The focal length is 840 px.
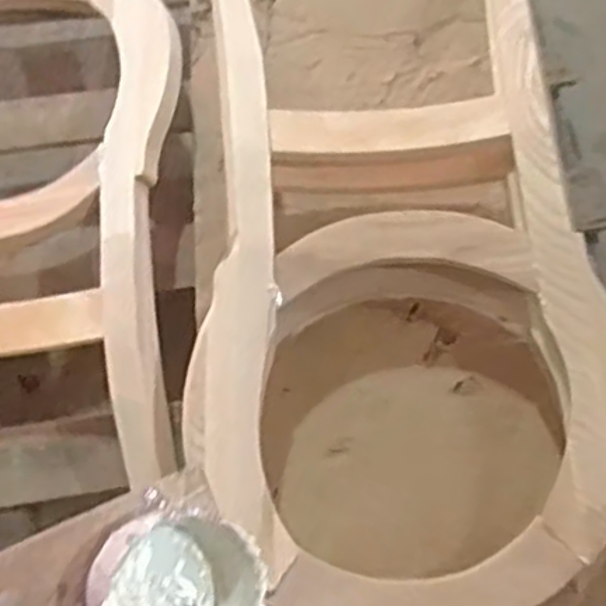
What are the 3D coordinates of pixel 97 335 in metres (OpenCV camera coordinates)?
(-0.224, 0.036, 0.942)

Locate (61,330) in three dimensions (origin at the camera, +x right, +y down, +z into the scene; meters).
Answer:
(-0.266, 0.030, 0.950)

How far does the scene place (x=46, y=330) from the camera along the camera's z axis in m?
0.957

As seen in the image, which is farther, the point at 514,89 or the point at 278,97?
the point at 278,97

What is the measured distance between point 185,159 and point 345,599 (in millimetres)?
619

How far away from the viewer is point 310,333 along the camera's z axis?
1.027 meters

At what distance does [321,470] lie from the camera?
997 millimetres

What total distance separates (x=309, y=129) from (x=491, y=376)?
37.3cm

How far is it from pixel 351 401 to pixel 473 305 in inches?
7.83

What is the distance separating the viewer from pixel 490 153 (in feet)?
3.276

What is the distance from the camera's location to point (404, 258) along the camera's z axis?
0.959m

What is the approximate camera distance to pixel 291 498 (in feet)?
3.267

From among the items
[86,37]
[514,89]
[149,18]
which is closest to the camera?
[514,89]

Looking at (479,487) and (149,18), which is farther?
(149,18)

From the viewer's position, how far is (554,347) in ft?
3.051

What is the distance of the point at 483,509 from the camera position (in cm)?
93.9

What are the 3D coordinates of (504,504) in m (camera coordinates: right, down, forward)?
(0.223, 0.222, 0.934)

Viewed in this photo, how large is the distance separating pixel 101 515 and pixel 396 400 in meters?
0.565

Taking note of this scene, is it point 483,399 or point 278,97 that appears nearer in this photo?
point 483,399

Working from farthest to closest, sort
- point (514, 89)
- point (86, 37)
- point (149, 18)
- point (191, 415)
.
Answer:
1. point (86, 37)
2. point (149, 18)
3. point (514, 89)
4. point (191, 415)

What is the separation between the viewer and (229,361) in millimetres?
903

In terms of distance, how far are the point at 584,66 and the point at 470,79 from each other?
236 mm

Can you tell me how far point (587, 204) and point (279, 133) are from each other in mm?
416
